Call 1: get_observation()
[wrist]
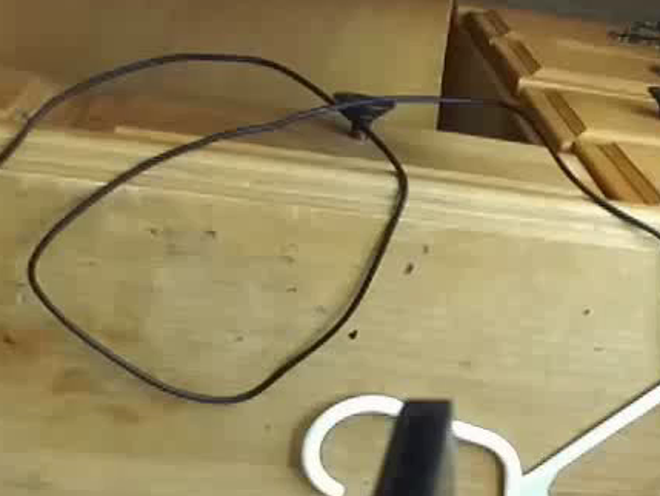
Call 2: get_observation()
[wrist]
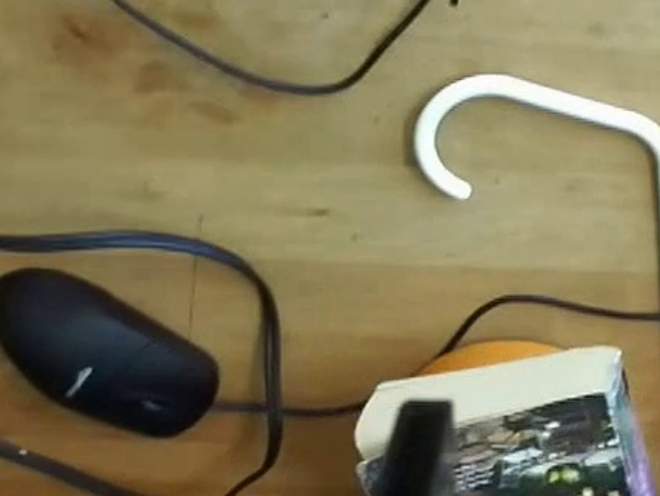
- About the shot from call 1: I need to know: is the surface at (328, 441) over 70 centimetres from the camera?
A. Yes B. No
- B.
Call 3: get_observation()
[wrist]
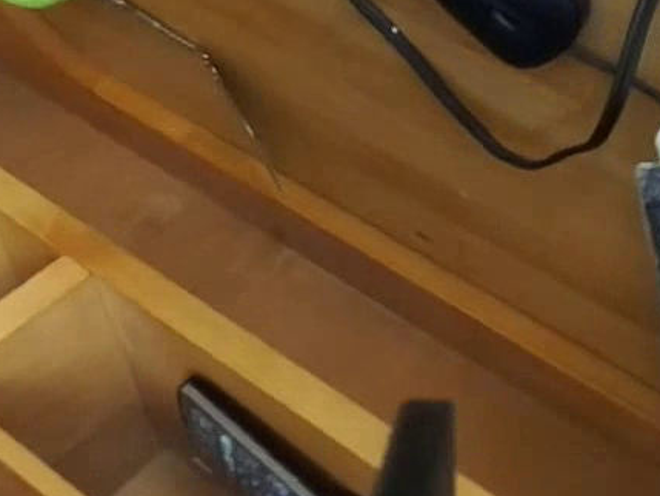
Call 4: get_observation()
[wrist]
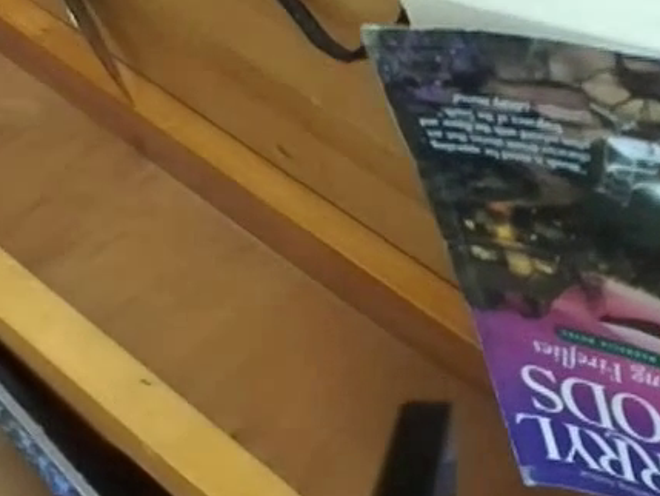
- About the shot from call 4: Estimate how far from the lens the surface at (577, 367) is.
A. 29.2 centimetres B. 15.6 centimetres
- A.
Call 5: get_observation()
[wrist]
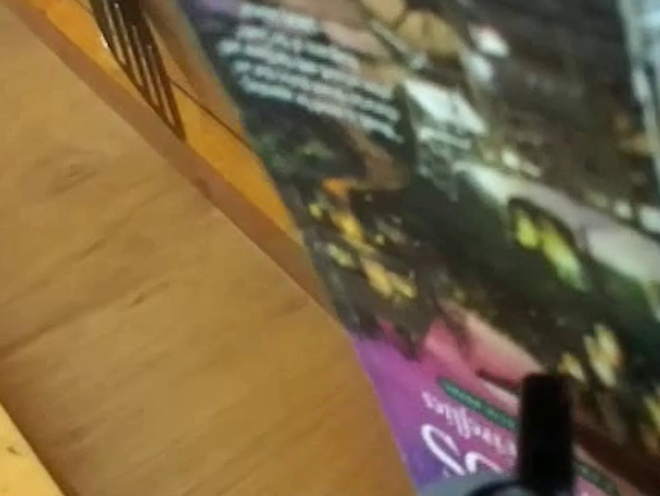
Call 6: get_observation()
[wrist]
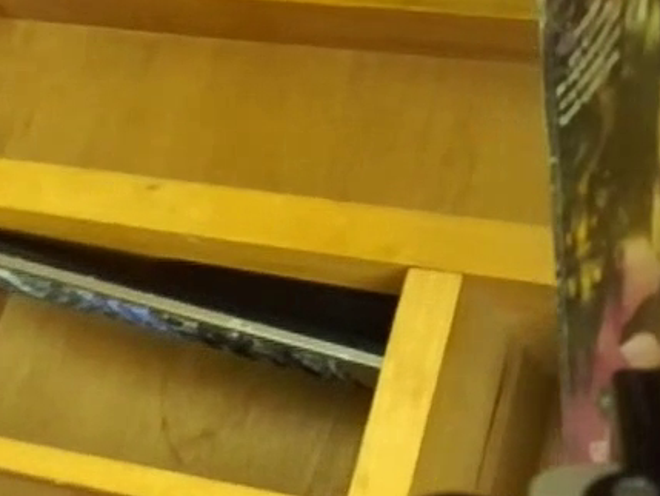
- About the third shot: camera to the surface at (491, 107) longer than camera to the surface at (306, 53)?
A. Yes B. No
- B.
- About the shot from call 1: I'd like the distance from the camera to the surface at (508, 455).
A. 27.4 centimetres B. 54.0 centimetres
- B.
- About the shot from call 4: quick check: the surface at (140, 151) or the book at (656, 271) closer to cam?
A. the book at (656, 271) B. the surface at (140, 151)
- A.
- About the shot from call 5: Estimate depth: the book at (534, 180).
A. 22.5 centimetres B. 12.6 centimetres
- B.
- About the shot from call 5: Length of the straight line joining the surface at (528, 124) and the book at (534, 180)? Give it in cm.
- 0.8 centimetres
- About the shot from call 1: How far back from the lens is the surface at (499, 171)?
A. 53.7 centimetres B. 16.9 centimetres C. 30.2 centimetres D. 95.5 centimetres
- A.
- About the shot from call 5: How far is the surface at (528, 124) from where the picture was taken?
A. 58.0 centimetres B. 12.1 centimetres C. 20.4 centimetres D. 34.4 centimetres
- B.
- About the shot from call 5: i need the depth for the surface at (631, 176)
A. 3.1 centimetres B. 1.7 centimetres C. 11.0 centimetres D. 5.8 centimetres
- C.
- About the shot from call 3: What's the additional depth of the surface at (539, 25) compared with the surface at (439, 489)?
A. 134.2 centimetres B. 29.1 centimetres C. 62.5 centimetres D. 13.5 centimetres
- B.
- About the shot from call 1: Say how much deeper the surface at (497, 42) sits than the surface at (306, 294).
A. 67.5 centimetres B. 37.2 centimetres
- B.
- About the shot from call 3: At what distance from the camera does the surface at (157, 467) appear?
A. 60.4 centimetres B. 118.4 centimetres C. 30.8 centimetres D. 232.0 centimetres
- A.
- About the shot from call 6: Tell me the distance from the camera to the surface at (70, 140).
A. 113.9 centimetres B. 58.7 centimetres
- B.
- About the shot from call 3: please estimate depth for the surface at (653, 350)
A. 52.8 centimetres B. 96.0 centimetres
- A.
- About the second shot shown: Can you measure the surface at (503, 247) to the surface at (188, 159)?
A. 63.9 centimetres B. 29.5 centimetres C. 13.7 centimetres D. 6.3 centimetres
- C.
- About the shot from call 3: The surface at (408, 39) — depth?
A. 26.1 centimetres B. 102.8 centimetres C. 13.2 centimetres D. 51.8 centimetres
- D.
